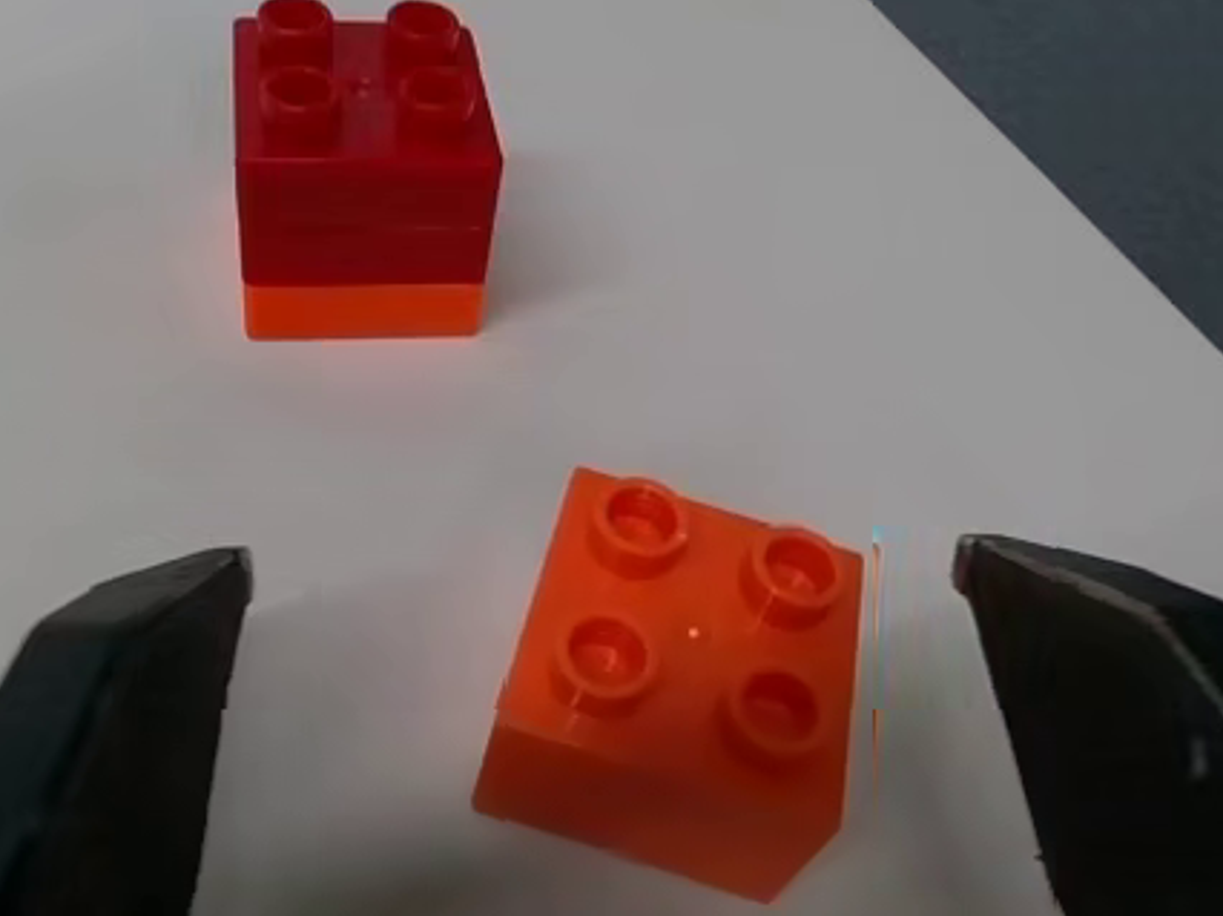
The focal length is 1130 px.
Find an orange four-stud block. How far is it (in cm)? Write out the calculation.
Position in the image: (678, 684)
Opposite edges: (637, 860), (747, 518)
Size in pixels = √((747 − 637)² + (860 − 518)²) = 359 px
Actual size ≈ 3.6 cm
Distance = focal length × actual size / size in pixels = 1130 × 3.6 / 359 = 11.3 cm
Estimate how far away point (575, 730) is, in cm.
10.0
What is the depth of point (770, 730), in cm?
10.3
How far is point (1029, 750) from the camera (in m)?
0.089
